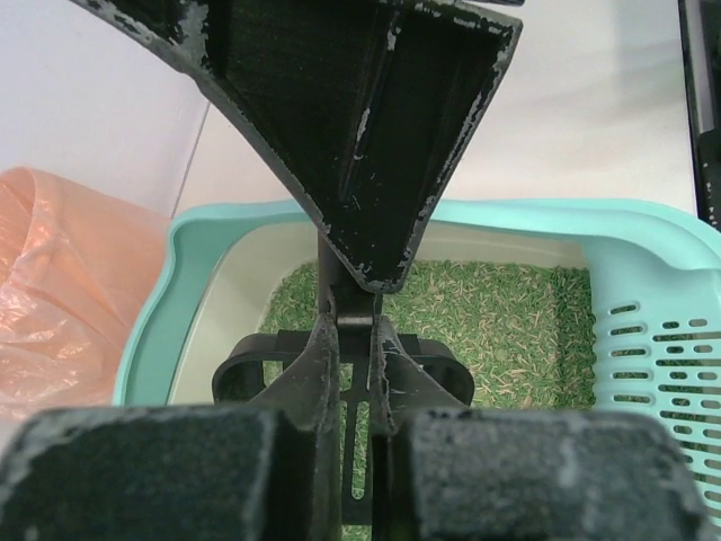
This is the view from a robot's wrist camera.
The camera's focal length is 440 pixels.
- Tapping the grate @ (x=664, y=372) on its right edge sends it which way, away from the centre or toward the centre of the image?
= toward the centre
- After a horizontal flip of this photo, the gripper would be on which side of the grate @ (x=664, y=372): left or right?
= right
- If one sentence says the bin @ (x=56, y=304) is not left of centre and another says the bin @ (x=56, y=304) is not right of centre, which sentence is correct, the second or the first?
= the second
